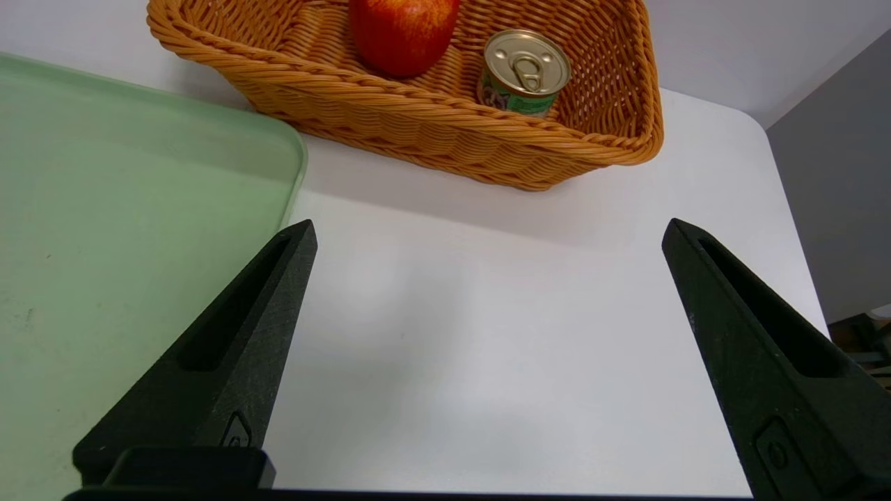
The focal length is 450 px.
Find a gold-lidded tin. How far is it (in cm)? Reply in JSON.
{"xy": [527, 72], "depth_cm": 33.0}
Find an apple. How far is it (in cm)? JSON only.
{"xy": [404, 28], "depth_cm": 30.0}
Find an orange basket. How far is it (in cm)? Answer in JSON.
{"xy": [502, 138], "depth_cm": 25.2}
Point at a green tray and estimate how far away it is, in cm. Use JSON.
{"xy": [153, 176], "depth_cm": 27.8}
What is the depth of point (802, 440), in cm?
6.8
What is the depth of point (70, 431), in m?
0.209
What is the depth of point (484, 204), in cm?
32.7
